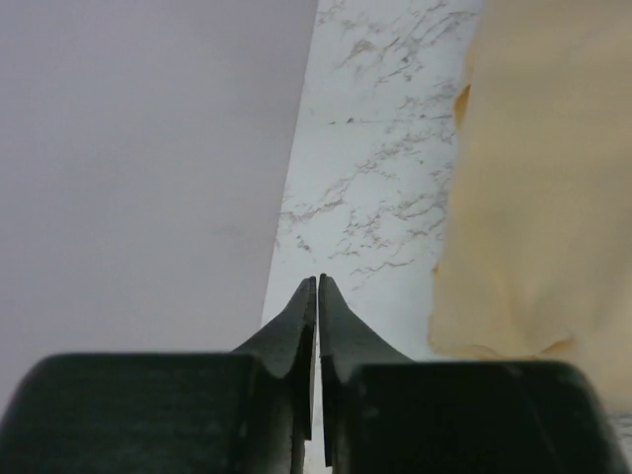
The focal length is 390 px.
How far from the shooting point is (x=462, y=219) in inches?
8.76

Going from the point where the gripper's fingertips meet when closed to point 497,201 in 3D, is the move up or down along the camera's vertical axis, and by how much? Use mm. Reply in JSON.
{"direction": "up", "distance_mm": 39}

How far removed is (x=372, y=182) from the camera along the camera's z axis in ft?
1.111

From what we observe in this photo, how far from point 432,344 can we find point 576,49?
181 millimetres

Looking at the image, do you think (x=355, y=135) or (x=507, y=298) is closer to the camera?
(x=507, y=298)

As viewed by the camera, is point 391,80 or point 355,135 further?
point 355,135

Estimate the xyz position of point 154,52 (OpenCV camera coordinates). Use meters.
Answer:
(-0.143, -0.159, 0.328)

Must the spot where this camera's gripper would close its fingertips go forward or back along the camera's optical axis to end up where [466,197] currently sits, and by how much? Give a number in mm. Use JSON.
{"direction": "forward", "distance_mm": 71}

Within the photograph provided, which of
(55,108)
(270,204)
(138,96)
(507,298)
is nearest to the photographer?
(507,298)

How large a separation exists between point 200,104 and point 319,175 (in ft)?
0.431

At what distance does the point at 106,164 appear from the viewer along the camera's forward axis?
320 millimetres

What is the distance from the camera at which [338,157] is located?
14.80 inches

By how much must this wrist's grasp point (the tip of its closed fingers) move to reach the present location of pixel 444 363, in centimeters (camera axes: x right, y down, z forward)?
(1.3, -0.8, -11.5)

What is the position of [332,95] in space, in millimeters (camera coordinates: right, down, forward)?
(11, -145, 390)

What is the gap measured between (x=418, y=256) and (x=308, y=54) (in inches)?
10.58

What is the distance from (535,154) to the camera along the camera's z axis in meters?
0.199

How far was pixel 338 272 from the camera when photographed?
36.3 centimetres

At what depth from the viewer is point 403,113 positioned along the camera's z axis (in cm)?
31.9

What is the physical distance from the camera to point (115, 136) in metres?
0.320

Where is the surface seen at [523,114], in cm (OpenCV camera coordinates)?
(10.7, -6.6, 20.3)

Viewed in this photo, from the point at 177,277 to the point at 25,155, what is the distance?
15.9 cm

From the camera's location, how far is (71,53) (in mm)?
290

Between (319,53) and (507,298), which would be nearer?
(507,298)

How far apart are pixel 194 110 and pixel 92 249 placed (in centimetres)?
15.3

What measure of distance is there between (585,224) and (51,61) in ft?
1.191

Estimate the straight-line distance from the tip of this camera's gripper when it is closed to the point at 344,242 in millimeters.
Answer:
213

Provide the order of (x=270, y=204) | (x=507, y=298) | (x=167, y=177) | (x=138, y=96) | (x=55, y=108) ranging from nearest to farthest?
1. (x=507, y=298)
2. (x=55, y=108)
3. (x=138, y=96)
4. (x=167, y=177)
5. (x=270, y=204)
